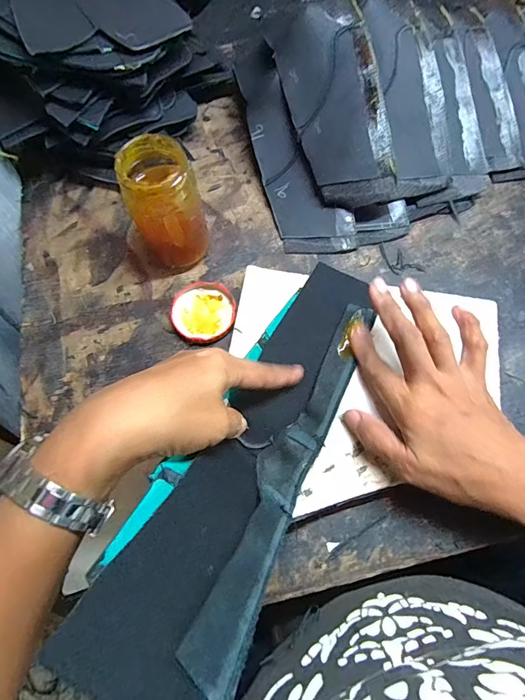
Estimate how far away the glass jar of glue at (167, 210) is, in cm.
34.8
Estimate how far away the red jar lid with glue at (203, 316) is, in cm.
36.7
